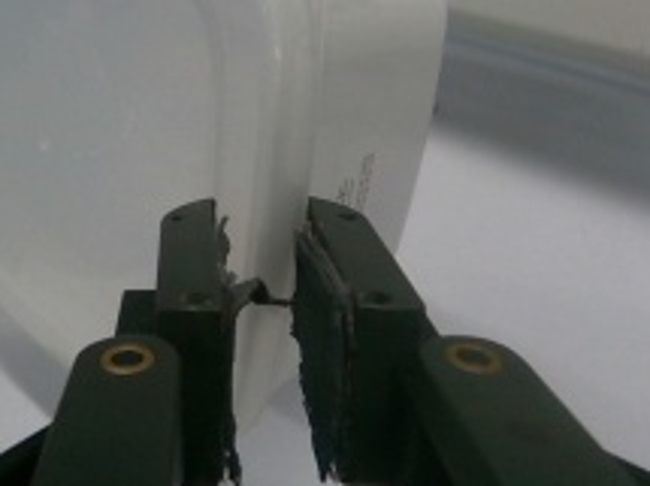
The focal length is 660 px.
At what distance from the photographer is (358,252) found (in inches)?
3.62

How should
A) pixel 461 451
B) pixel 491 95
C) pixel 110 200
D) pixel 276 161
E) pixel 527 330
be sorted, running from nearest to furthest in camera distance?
pixel 461 451 < pixel 276 161 < pixel 110 200 < pixel 527 330 < pixel 491 95

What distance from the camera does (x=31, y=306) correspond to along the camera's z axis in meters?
0.182

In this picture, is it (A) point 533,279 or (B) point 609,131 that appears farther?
(B) point 609,131

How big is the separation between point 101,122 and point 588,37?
0.171 metres

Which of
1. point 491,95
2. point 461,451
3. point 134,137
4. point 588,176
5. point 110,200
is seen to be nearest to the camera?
point 461,451

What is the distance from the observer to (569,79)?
9.71 inches

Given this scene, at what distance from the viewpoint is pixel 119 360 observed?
6.8cm

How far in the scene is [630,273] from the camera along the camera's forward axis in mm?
207

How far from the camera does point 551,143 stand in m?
0.234

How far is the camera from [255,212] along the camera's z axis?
0.105m

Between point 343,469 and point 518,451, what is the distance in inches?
1.09

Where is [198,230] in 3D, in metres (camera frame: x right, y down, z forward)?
(-0.019, -0.002, 0.095)

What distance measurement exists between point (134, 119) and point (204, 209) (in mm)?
36

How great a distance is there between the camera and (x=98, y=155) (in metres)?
0.148

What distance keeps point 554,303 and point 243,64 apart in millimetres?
140

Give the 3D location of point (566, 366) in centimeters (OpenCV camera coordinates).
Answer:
(6.4, 3.4, 19.6)

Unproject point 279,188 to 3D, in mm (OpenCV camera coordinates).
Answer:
(-7, -9, 104)

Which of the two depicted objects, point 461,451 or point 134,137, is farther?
point 134,137

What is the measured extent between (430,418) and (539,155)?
0.178m

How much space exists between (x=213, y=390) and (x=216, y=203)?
0.045 metres

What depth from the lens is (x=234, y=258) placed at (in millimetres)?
110

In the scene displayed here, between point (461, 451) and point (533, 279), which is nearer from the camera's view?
point (461, 451)
